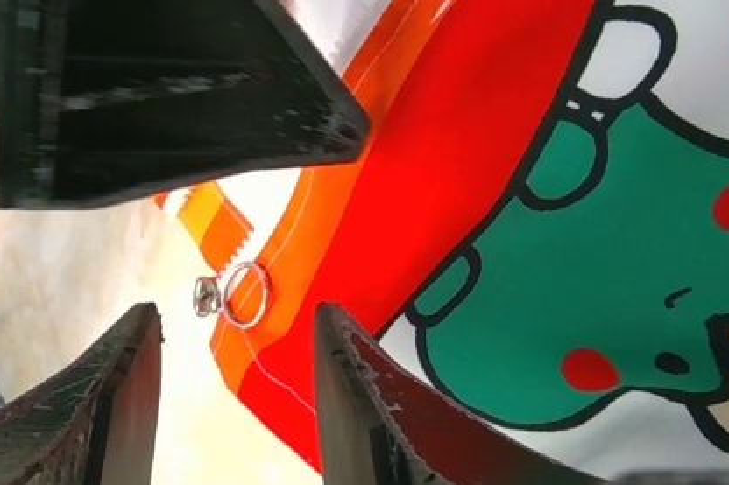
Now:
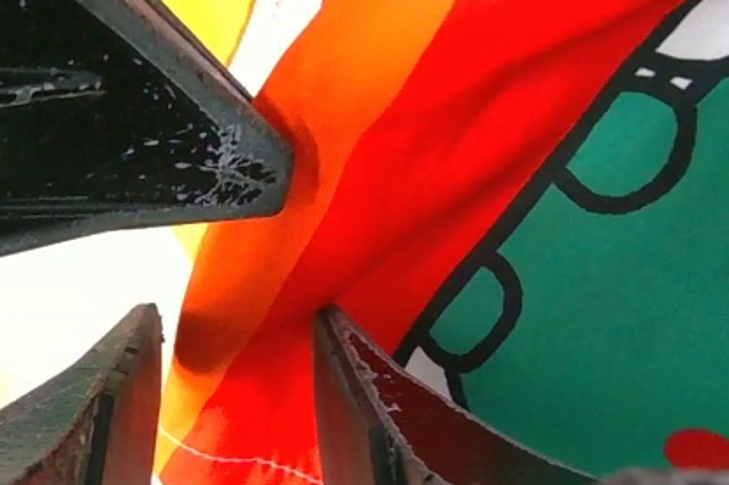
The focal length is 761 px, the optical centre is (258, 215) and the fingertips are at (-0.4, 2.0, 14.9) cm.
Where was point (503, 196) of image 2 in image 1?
[483, 202]
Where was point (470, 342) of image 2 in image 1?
[437, 306]
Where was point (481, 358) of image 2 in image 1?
[441, 317]
